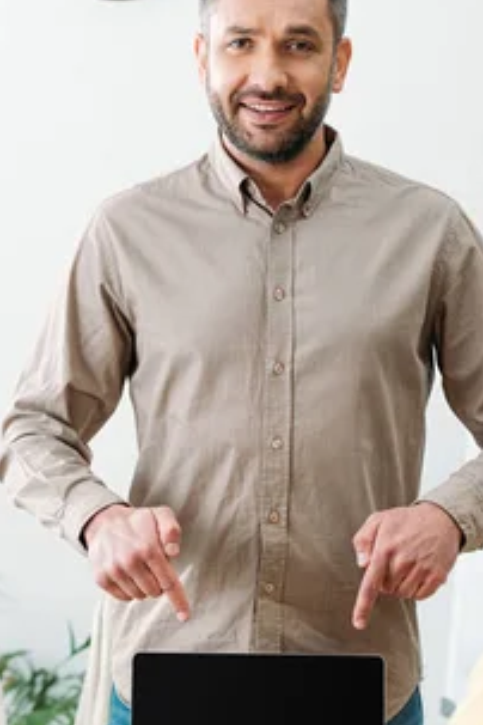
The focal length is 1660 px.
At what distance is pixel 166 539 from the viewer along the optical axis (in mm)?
1950

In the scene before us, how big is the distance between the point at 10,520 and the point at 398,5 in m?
1.56

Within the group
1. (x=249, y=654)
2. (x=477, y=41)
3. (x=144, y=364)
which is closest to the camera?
(x=249, y=654)

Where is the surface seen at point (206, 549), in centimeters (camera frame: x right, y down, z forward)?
(-5, 25, 218)

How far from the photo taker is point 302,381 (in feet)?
7.22

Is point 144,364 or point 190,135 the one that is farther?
point 190,135

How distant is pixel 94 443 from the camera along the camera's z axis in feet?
13.3

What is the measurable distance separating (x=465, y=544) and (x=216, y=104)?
682mm

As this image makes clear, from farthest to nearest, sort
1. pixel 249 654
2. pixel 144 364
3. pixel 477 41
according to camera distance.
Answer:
1. pixel 477 41
2. pixel 144 364
3. pixel 249 654

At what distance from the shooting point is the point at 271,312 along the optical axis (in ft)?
7.30

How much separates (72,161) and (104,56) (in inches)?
10.4

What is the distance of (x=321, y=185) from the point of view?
2303 millimetres

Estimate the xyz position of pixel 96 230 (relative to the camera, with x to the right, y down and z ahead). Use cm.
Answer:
(-20, -18, 233)

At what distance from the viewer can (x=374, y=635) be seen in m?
2.18

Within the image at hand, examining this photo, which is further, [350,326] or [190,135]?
[190,135]

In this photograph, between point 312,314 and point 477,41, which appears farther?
point 477,41

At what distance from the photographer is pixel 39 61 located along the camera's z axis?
4.02m

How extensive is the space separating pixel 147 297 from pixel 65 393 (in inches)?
6.9

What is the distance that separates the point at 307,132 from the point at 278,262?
0.18 m

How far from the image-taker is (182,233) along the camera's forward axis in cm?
230

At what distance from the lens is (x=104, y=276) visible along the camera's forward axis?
231cm

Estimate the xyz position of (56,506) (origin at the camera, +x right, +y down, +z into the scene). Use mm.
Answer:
(-238, 184, 2123)

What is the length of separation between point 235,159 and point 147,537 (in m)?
0.60
